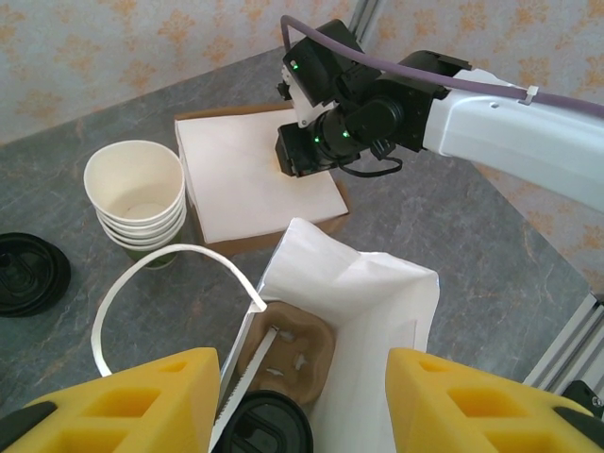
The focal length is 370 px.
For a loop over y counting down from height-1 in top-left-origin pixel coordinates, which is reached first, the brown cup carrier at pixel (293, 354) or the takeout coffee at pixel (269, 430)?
the takeout coffee

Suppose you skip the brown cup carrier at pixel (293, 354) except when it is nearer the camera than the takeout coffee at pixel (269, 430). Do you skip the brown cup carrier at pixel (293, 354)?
yes

